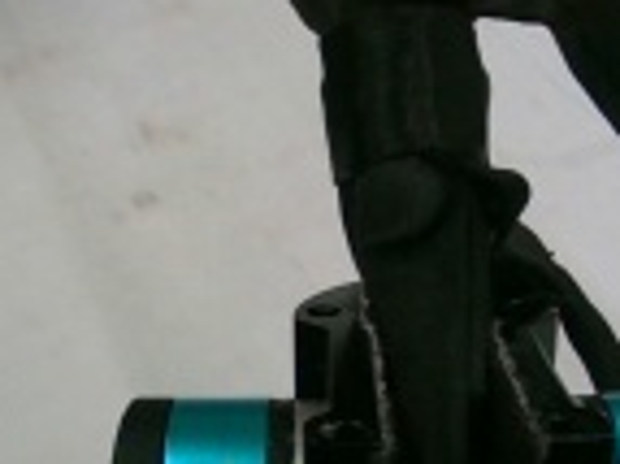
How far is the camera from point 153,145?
0.317 meters

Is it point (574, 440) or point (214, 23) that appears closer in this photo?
point (574, 440)

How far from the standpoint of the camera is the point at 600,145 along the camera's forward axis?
292 millimetres

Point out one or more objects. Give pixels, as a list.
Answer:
- black bow tie (422, 245)

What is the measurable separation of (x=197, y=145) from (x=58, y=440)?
0.376 ft

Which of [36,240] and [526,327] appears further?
[36,240]

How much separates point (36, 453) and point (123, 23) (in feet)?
0.624

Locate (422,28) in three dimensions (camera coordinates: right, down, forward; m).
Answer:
(0.010, -0.018, 0.088)

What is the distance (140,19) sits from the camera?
371 mm

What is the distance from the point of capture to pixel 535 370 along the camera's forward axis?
85mm

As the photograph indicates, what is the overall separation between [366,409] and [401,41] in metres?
0.034

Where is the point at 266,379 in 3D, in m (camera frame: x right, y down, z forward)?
(-0.011, 0.039, 0.245)

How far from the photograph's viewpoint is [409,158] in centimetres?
8.5

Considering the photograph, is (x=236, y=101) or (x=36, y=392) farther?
(x=236, y=101)

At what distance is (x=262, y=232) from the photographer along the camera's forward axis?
282mm

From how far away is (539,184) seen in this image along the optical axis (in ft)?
0.928

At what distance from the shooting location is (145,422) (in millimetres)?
86

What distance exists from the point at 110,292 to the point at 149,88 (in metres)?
0.095
